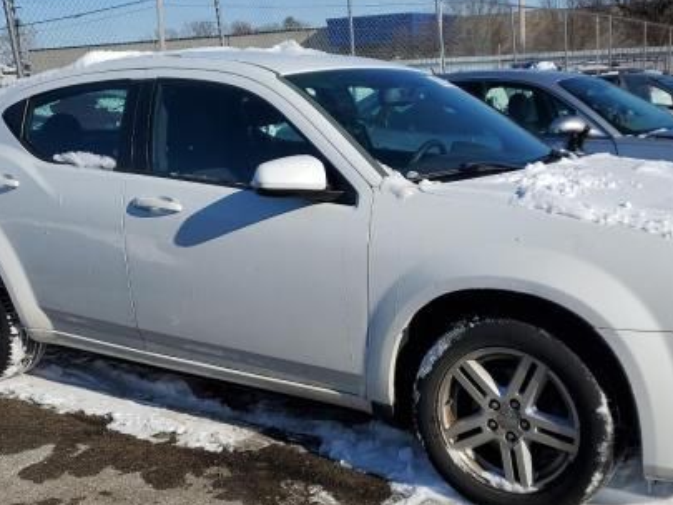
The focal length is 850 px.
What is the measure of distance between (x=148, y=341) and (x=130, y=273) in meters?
0.33

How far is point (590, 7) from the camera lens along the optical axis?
51.7 meters

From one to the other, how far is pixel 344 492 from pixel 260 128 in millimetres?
1502

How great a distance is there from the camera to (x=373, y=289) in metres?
3.16

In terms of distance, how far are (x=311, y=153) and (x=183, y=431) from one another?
56.9 inches

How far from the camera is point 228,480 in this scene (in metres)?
3.43

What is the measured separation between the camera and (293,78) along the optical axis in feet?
12.1

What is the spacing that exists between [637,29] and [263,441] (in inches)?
1318

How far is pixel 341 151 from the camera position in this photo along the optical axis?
3310 millimetres

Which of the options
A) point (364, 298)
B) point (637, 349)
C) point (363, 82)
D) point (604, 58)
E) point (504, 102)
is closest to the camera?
point (637, 349)

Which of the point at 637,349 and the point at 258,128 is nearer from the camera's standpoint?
the point at 637,349

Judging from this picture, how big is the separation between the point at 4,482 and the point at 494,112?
2.79 metres

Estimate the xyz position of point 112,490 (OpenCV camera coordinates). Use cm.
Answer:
(-89, 95, 342)

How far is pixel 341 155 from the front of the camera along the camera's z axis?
3.30m

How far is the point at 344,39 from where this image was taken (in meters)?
15.9

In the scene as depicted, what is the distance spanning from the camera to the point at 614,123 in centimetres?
674

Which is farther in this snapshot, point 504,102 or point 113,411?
point 504,102

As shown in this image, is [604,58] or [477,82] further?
[604,58]

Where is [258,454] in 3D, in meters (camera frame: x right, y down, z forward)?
(-0.33, 0.86, 3.64)

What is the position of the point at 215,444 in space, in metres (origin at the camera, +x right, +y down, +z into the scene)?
(-0.53, 0.84, 3.76)

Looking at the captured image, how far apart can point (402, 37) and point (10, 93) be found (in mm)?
13178

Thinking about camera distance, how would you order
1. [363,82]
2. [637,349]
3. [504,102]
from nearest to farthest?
[637,349], [363,82], [504,102]

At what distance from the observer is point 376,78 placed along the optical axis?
13.1ft
